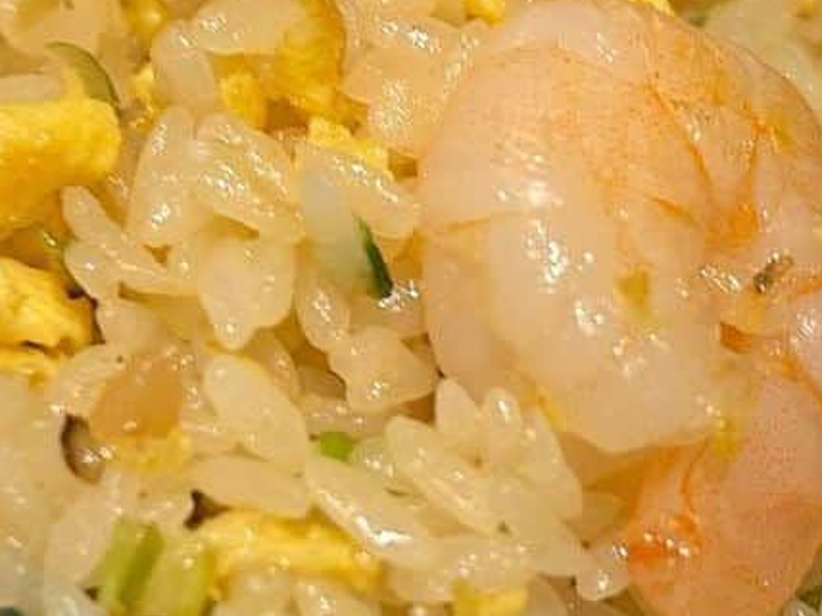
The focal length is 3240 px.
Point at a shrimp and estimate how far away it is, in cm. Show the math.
Location: (665, 288)
Edges: (534, 10), (796, 588)
Size in pixels = √((796 - 534)² + (588 - 10)²) = 635 px
Real size ≈ 4.5 cm
Depth = focal length · real size / size in pixels = 3240 · 4.5 / 635 = 23.0 cm
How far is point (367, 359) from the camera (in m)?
0.234
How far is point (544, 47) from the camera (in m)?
0.234
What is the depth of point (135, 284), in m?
0.236
